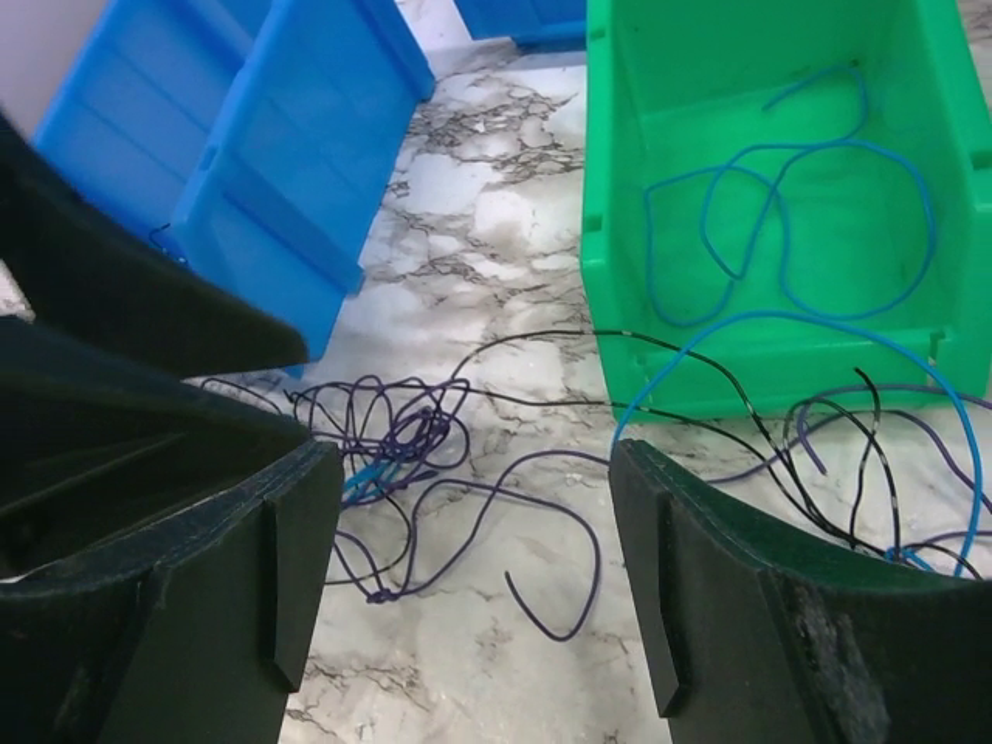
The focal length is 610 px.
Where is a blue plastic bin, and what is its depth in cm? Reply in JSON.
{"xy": [242, 124], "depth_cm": 25.8}
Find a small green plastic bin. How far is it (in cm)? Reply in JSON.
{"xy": [684, 73], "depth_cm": 28.5}
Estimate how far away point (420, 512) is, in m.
0.28
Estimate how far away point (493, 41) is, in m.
0.38
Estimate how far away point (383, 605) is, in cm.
27.5
